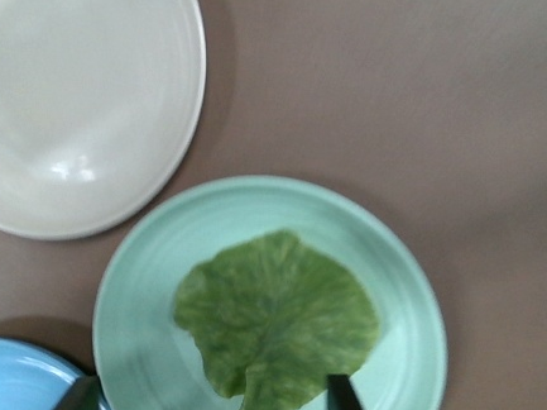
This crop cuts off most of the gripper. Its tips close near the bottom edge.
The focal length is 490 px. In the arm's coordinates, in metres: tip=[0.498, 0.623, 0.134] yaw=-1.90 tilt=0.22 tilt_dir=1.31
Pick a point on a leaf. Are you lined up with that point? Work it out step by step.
Leaf: at (278, 318)
Spot straight below the gripper: (271, 289)
Gap right in the picture ≈ 0.004 m
Gap up in the picture ≈ -0.015 m
Picture right, in the arm's axes = (cos(yaw), sin(yaw)) = (cos(-1.90), sin(-1.90)) = (-0.323, -0.946)
Picture up, in the arm's axes = (-sin(yaw), cos(yaw)) = (0.946, -0.323)
Move = gap right * picture right + gap up * picture up = 0.004 * (-0.323, -0.946) + (-0.015) * (0.946, -0.323) = (-0.015, 0.001) m
Goal = tip + move = (0.498, 0.623) + (-0.015, 0.001) = (0.483, 0.624) m
Length of the move = sqrt((-0.015)^2 + 0.001^2) = 0.015 m
Lined up (within 0.02 m)? 0.015 < 0.02, so yes
